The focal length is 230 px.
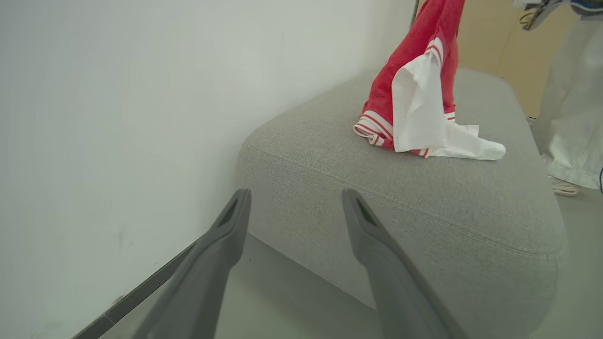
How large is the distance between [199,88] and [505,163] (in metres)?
0.522

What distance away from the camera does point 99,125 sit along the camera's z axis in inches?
12.69

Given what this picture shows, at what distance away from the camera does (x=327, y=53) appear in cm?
74.4

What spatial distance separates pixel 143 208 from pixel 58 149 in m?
0.171

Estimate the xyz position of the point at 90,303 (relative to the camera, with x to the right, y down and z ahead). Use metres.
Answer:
(-0.381, 0.256, 0.395)

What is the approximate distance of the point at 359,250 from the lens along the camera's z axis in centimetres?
8.5

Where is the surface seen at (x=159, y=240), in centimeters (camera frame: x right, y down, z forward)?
(-29.6, 16.4, 48.0)

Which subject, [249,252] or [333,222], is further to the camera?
[249,252]

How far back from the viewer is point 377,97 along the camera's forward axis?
1.138ft

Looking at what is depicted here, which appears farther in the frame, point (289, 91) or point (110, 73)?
point (289, 91)

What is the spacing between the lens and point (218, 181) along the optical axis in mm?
564

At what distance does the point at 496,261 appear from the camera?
0.821 feet

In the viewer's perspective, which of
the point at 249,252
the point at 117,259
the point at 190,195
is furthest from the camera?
the point at 249,252

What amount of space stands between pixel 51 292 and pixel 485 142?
69.3 cm

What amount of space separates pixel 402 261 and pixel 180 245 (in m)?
0.580

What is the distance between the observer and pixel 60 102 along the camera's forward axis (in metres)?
0.277

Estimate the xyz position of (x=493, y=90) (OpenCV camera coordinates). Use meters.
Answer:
(0.596, -0.224, 0.684)

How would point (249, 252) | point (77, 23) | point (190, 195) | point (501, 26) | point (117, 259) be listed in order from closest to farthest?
1. point (77, 23)
2. point (117, 259)
3. point (190, 195)
4. point (249, 252)
5. point (501, 26)

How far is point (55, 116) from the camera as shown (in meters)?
0.279

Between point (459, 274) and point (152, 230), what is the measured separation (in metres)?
0.522

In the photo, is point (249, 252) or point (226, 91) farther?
point (249, 252)

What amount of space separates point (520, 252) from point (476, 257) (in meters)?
0.045

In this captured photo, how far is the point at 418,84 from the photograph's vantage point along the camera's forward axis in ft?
0.898
